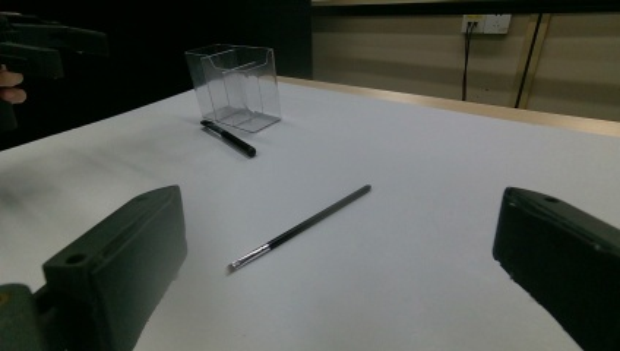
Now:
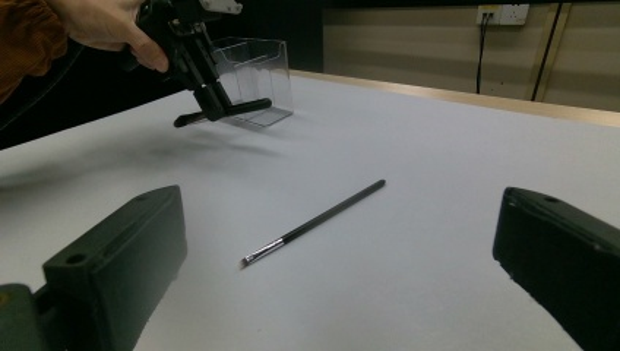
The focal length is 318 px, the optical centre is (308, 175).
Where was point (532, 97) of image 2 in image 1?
[516, 104]
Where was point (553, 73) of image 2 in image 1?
[535, 81]
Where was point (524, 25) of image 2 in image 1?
[506, 34]
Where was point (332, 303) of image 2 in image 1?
[318, 307]
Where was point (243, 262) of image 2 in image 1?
[229, 268]
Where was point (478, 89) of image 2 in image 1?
[464, 97]
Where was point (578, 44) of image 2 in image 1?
[558, 53]
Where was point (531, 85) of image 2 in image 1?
[515, 92]
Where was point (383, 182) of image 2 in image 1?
[369, 187]
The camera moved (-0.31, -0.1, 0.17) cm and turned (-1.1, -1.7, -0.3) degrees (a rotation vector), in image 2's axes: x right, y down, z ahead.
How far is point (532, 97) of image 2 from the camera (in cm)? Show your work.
Match in image 1: (516, 104)
Lens distortion: small
Corrected for the turn = (516, 104) rotated by (1.1, 1.7, 0.3) degrees = (531, 97)
Parallax in x = 531 - 532 = -1 px, too small to triangulate
Depth by eye: about 130.9 cm
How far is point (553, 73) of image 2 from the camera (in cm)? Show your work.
Match in image 1: (535, 81)
Lens distortion: small
Corrected for the turn = (535, 81) rotated by (1.1, 1.7, 0.3) degrees = (551, 73)
Parallax in x = 551 - 553 = -2 px, too small to triangulate
Depth by eye: about 123.8 cm
